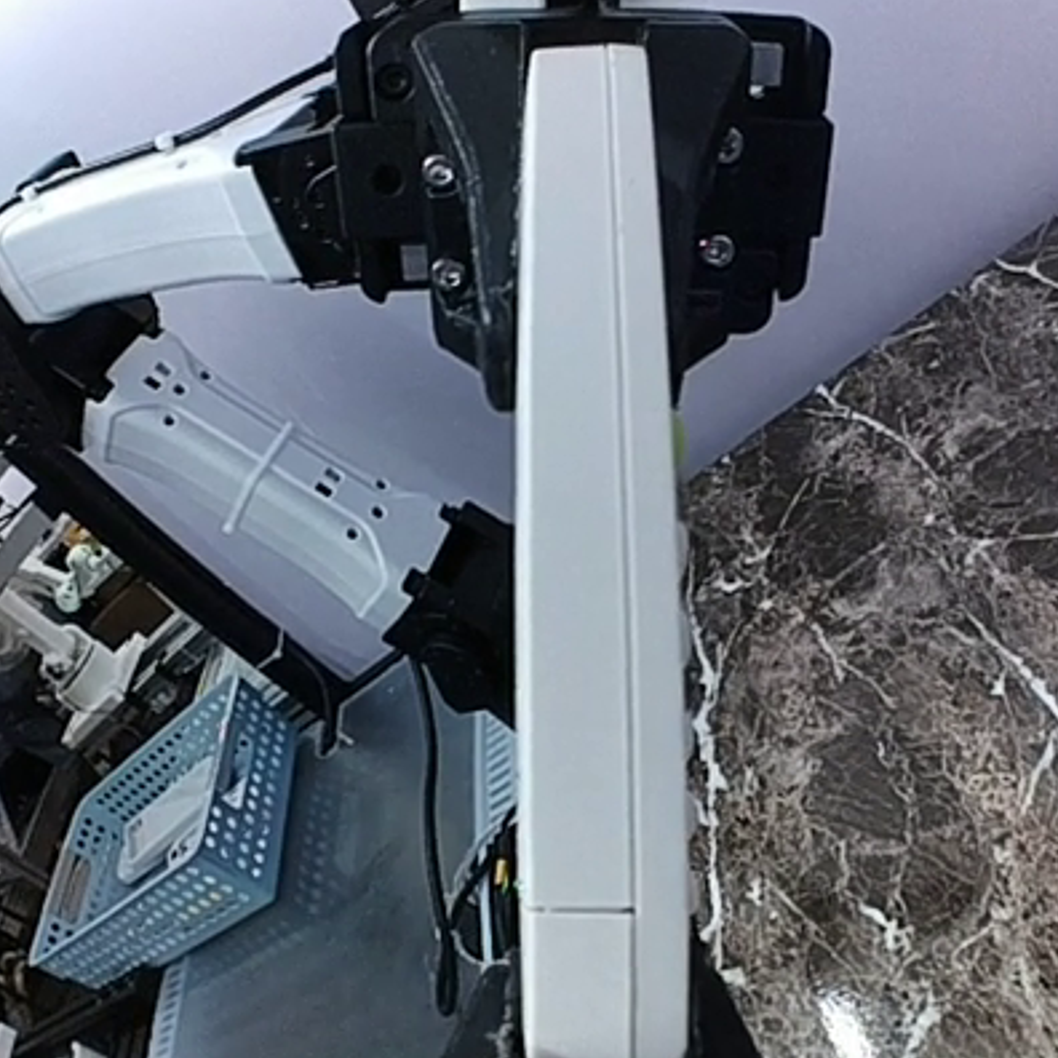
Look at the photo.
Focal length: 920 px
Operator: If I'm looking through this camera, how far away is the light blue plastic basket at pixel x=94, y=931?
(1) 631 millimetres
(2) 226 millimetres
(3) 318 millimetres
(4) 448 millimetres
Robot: 1
